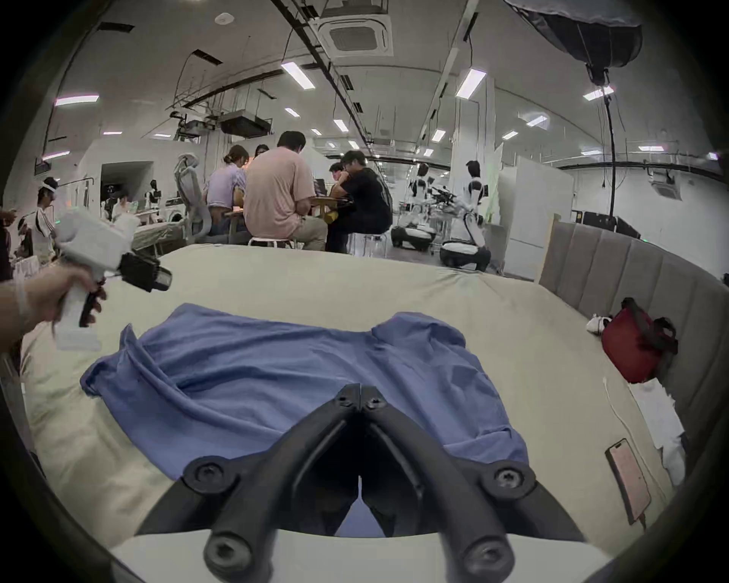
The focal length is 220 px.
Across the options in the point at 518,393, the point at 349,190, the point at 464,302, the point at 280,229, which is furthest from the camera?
the point at 349,190

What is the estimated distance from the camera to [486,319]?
17.11 inches

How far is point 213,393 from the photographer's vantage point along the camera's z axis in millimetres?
192

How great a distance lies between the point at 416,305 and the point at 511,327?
9.03 inches

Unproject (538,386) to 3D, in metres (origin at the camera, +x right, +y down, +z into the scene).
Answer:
(0.277, 0.151, 0.249)

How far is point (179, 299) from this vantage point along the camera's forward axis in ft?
1.290

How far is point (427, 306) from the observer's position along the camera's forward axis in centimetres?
47.0

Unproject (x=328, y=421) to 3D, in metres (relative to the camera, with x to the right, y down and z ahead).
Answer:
(-0.014, 0.050, 0.074)

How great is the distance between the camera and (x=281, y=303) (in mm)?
430

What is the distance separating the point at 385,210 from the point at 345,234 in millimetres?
421

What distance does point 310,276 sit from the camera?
1.863ft

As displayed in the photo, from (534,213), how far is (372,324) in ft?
9.899

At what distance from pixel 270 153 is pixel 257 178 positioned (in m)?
0.202

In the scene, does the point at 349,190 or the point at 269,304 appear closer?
the point at 269,304

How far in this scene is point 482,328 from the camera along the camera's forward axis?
15.90 inches

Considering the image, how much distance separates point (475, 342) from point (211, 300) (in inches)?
21.84

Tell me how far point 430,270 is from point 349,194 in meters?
1.296

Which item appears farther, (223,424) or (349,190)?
(349,190)

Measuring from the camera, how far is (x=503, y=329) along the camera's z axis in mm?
401

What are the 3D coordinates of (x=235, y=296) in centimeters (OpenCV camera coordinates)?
(-29.5, 1.0, 43.8)

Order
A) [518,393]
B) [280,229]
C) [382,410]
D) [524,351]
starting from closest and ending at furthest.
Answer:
[382,410] < [518,393] < [524,351] < [280,229]

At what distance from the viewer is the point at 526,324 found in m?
0.421

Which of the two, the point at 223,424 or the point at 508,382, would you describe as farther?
the point at 508,382
